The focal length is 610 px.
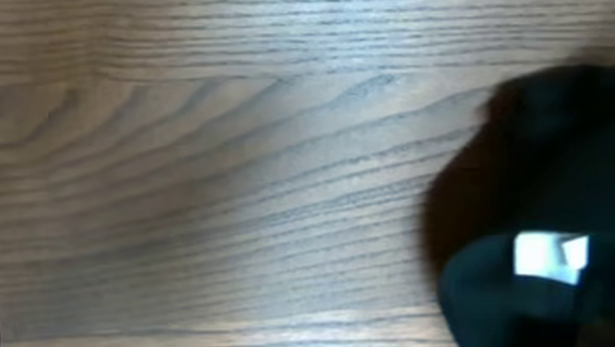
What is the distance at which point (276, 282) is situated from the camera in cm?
30.5

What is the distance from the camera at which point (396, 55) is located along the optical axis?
285 mm

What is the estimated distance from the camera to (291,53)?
27.8 centimetres

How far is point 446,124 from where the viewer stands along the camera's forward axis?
297 millimetres

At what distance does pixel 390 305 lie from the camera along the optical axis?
0.317 metres

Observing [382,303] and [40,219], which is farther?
[382,303]

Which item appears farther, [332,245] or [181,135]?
[332,245]

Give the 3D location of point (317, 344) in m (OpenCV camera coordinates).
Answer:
(0.005, 0.086, 0.316)

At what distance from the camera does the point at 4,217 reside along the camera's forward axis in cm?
27.9

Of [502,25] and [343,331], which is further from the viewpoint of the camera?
[343,331]

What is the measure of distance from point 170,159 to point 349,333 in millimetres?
127

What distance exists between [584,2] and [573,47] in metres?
0.022

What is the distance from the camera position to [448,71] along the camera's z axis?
0.291 metres

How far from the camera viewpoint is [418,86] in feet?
0.953

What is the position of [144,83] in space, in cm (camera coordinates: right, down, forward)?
(-7.5, -4.1, 27.3)

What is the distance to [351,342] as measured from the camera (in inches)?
12.55

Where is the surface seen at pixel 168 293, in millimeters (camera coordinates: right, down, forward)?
(-68, 58, 299)

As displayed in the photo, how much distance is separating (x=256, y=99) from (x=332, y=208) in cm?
6.5

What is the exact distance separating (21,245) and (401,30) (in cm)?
20.5

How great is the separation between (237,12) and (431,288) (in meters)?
0.169

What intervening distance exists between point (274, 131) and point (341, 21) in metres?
0.060
